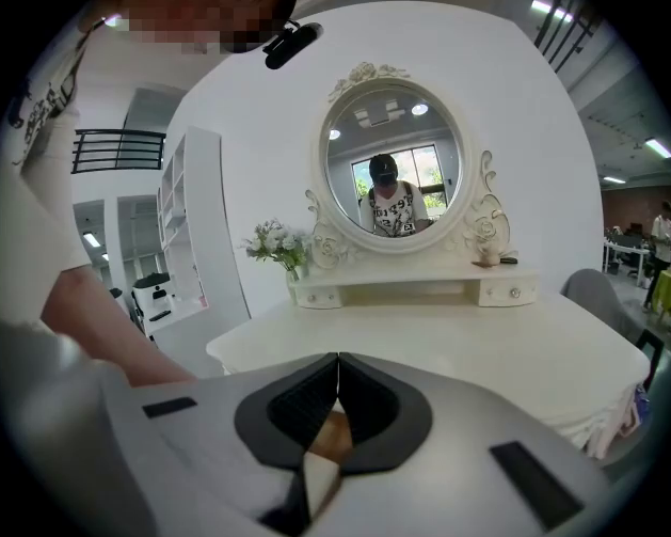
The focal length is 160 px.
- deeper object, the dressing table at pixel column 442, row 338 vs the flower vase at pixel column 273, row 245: the flower vase
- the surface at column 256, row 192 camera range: 720 millimetres
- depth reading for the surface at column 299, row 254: 568 millimetres
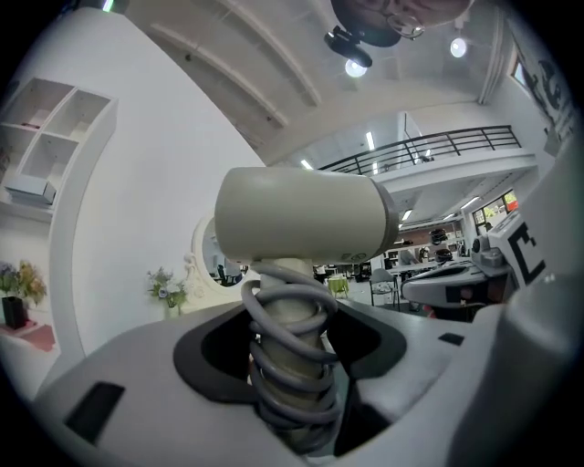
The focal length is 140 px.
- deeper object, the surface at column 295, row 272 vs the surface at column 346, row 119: the surface at column 346, row 119
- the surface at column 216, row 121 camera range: 1016 millimetres
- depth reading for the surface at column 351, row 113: 3273 millimetres
